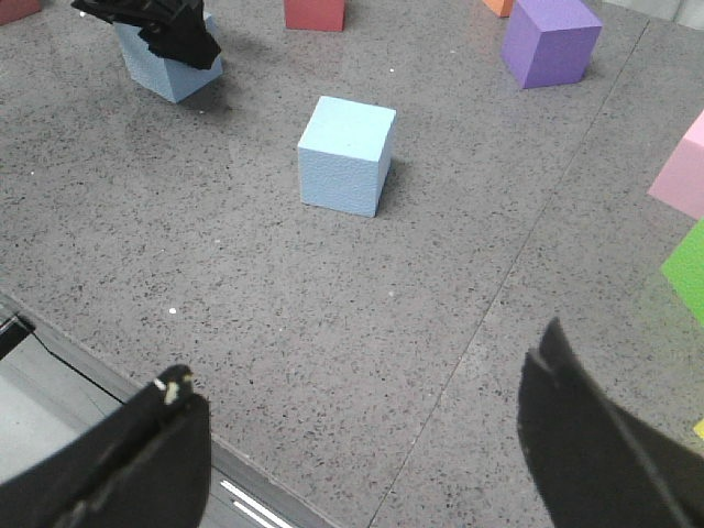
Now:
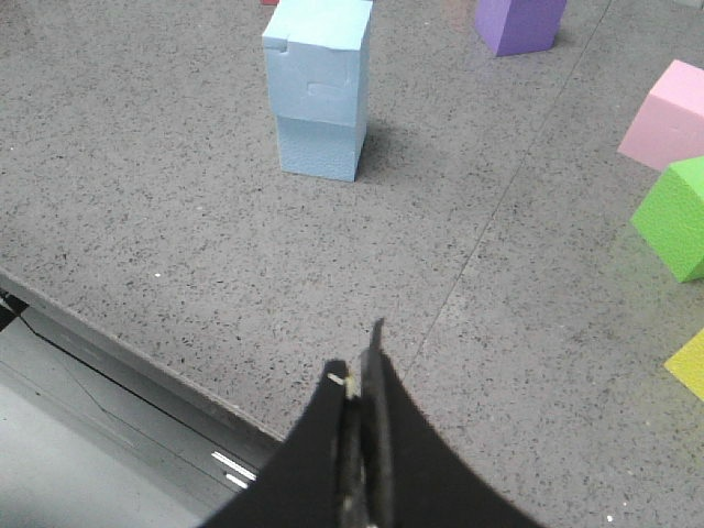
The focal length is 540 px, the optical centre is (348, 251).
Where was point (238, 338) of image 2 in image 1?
[251, 382]
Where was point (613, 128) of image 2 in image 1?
[643, 168]
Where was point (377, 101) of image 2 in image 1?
[401, 133]
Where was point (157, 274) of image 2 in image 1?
[172, 310]
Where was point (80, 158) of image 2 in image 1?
[100, 185]
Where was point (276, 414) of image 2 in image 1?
[287, 466]
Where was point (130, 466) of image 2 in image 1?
hidden
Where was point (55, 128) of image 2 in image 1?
[76, 152]
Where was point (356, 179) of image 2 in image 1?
[377, 215]
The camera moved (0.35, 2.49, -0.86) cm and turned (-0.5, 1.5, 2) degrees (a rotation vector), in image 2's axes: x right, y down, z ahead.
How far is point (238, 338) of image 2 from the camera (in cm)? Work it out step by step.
Same point in image 1: (251, 382)
Lens distortion: small
Without the rotation = (251, 382) rotated by (0.5, -1.5, -2) degrees = (241, 381)
Shift in y = 381 - 338 = 43 px
Pixels from centre = 381 - 251 = 130 px
Depth = (focal length · move down - pixels from centre · move ahead) / shift = (540 · 2.49 - 130 · (-0.86)) / 43 = (1344.6 - (-111.8)) / 43 = 1456.4 / 43 = 33.9 cm
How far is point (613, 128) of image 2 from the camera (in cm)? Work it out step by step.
Same point in image 1: (643, 168)
Lens distortion: small
Without the rotation = (643, 168) rotated by (0.5, -1.5, -2) degrees = (622, 154)
Shift in y = 154 - 128 = 26 px
Pixels from centre = 154 - 251 = -97 px
Depth = (focal length · move down - pixels from centre · move ahead) / shift = (540 · 2.49 - (-97) · (-0.86)) / 26 = (1344.6 - 83.42) / 26 = 1261.18 / 26 = 48.5 cm
